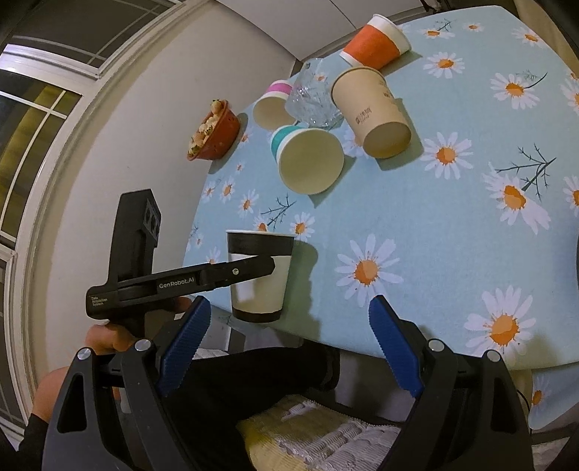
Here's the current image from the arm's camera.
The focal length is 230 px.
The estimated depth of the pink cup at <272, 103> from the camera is 318 millimeters.
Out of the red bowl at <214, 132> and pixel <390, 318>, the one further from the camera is the red bowl at <214, 132>.
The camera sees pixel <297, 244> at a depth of 267 millimeters.
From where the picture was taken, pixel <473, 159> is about 143 millimeters away.
